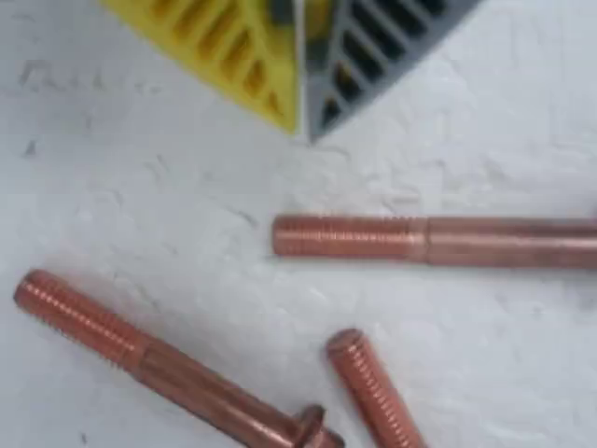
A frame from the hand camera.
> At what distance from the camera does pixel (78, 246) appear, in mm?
approx. 141 mm
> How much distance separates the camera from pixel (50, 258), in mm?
approx. 142 mm
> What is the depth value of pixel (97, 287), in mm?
approx. 141 mm
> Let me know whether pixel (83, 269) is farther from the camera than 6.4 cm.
yes
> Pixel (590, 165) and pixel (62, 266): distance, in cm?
approx. 16.8 cm
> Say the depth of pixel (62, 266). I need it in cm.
approx. 14.1 cm
